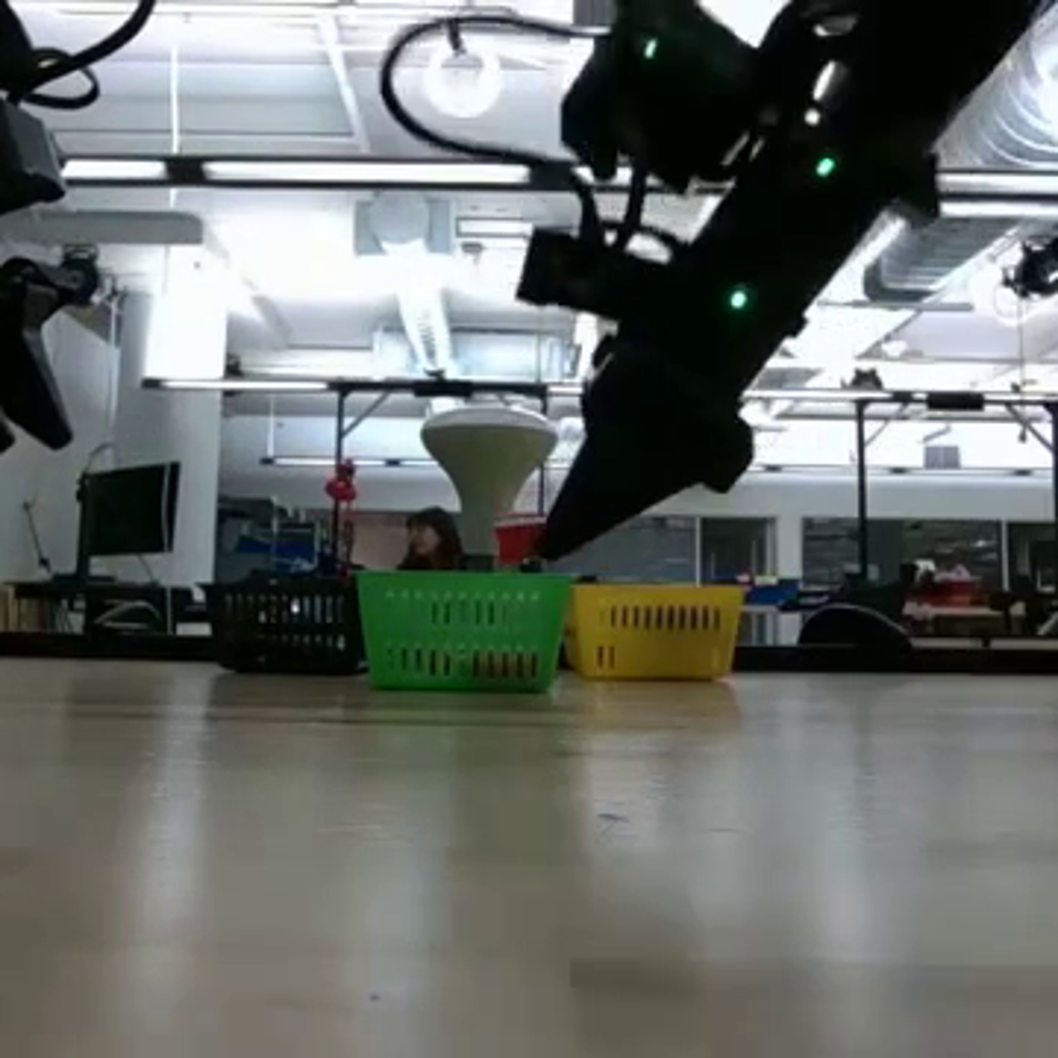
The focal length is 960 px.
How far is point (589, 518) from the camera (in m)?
0.419
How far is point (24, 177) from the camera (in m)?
0.405
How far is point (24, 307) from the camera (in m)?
0.440
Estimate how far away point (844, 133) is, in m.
0.368
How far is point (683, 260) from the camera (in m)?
0.385
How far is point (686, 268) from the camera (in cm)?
38.6
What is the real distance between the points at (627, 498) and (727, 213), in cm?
12.2
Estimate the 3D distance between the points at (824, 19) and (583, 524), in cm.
21.8
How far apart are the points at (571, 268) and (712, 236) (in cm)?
6.3
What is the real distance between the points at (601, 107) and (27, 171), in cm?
24.0
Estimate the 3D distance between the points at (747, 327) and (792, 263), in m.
0.029
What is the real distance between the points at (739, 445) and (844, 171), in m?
0.124
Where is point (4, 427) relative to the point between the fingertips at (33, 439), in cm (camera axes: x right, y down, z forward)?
0.1, -0.2, -2.6
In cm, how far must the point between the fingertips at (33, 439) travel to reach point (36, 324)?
6.9
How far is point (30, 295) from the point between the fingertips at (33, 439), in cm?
7.5
